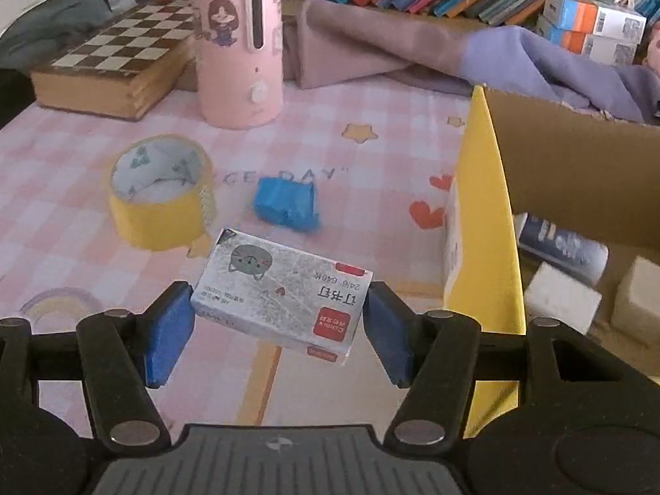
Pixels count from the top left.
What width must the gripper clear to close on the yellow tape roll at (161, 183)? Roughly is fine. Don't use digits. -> seventy-three millimetres
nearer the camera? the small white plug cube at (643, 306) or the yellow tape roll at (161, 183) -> the small white plug cube
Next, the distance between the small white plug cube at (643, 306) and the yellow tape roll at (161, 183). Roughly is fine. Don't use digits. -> three hundred eighty-six millimetres
